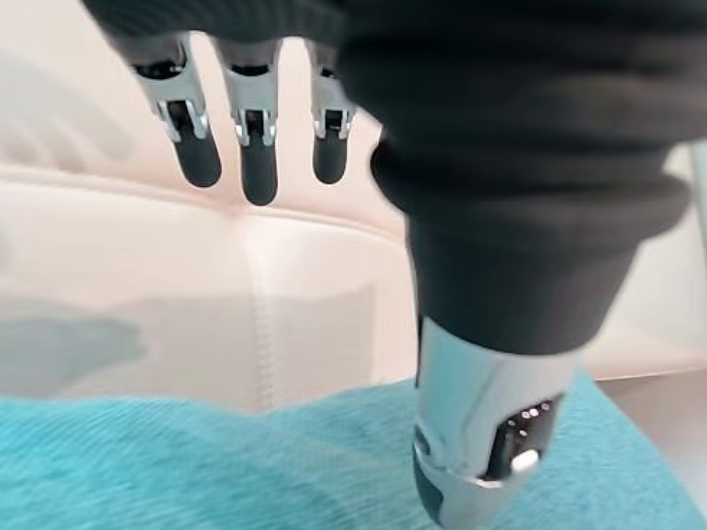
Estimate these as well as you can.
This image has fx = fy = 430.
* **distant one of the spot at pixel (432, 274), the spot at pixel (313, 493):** the spot at pixel (313, 493)
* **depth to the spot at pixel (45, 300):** 19 cm
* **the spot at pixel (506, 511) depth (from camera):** 15 cm
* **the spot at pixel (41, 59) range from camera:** 21 cm
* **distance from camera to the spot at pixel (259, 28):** 7 cm
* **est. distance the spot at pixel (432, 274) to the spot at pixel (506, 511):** 13 cm
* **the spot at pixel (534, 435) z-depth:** 7 cm
